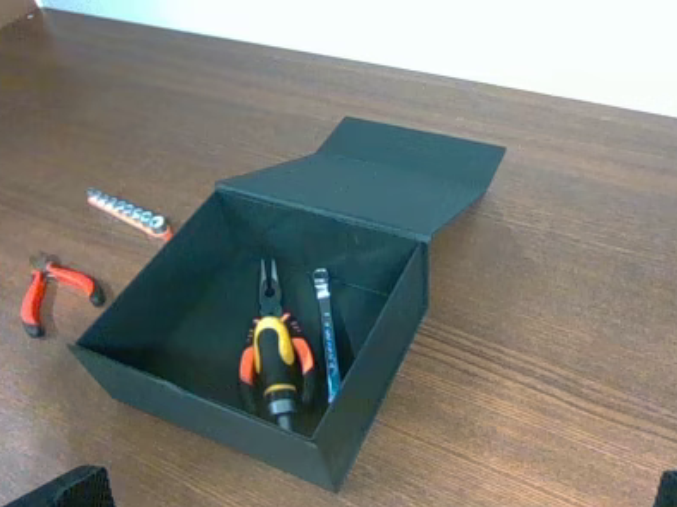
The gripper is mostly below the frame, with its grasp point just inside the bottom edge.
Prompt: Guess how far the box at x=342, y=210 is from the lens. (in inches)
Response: 18.1 inches

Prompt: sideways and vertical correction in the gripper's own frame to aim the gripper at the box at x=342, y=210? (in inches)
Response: left by 1.4 inches, then down by 2.2 inches

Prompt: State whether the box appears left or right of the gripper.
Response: left

